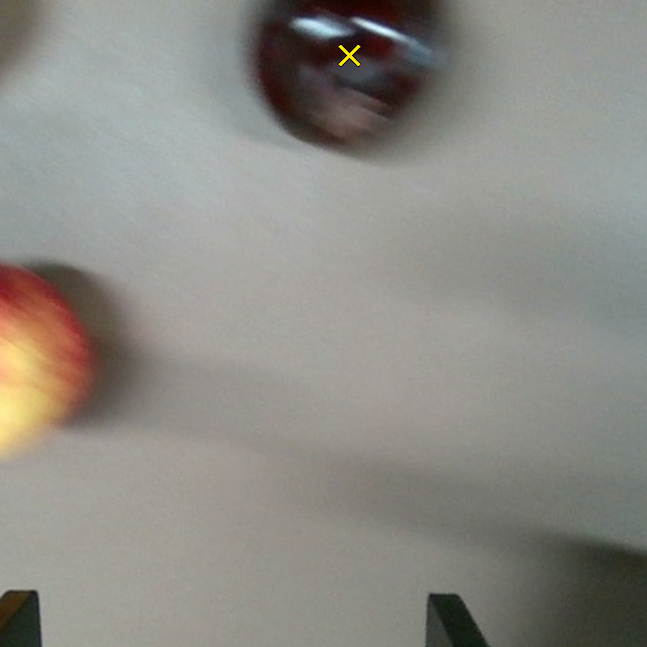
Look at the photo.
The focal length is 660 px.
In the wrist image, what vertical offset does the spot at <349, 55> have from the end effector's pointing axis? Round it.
Go 0.16 m up.
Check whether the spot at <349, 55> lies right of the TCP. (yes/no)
yes
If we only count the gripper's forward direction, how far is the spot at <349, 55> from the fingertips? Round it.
0.05 m more.
